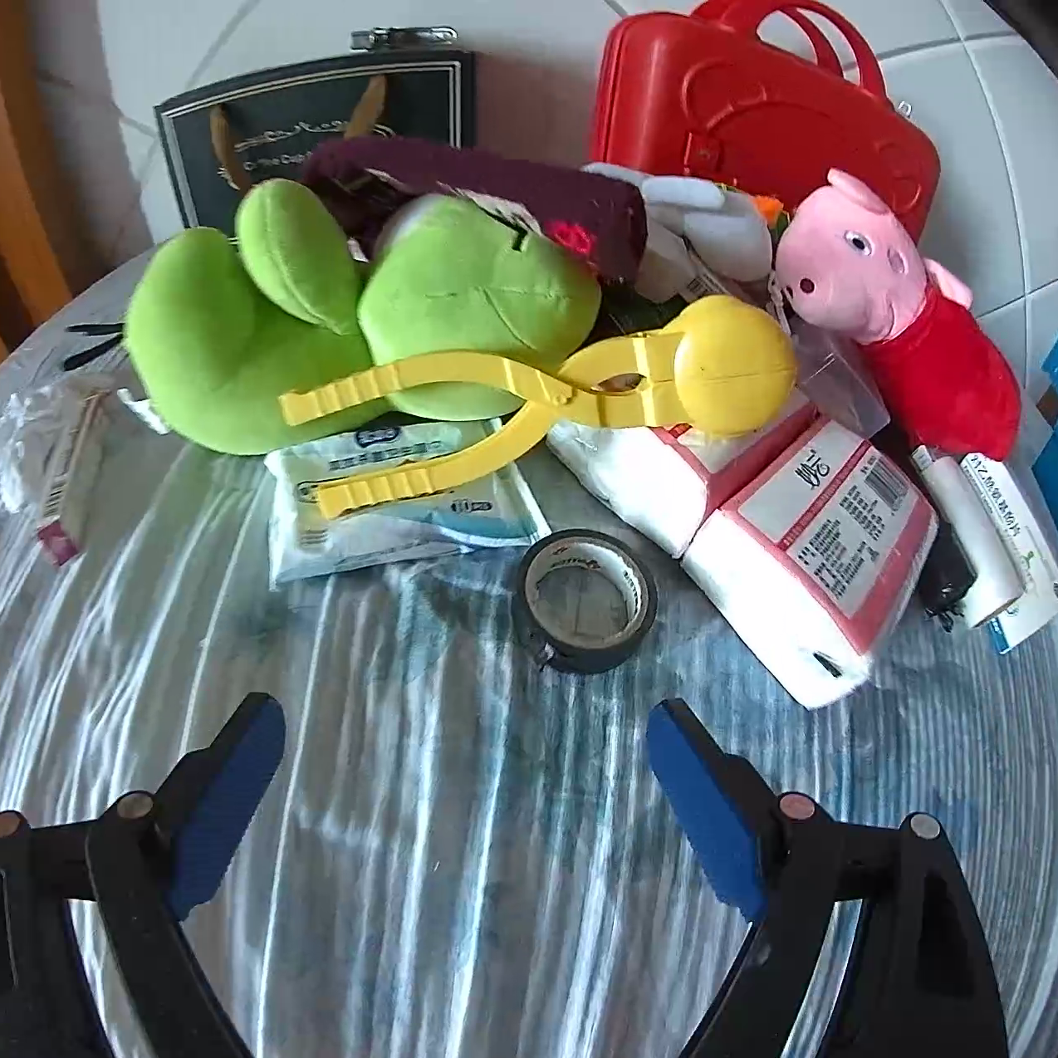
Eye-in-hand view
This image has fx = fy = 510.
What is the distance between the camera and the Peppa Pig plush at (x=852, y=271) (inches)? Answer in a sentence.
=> The z-distance from the camera to the Peppa Pig plush at (x=852, y=271) is 6.5 inches.
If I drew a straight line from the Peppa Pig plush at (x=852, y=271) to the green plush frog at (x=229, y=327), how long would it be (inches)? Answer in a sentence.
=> The real-world distance between the Peppa Pig plush at (x=852, y=271) and the green plush frog at (x=229, y=327) is approximately 11.2 inches.
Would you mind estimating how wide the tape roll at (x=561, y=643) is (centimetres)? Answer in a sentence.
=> The estimated width of the tape roll at (x=561, y=643) is 5.4 centimetres.
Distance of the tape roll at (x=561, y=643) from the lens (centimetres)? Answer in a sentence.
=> Along the camera's viewing axis, the tape roll at (x=561, y=643) is 17.5 centimetres out.
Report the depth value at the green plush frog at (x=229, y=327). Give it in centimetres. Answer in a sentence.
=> Looking through the camera, the green plush frog at (x=229, y=327) is about 16.4 centimetres away.
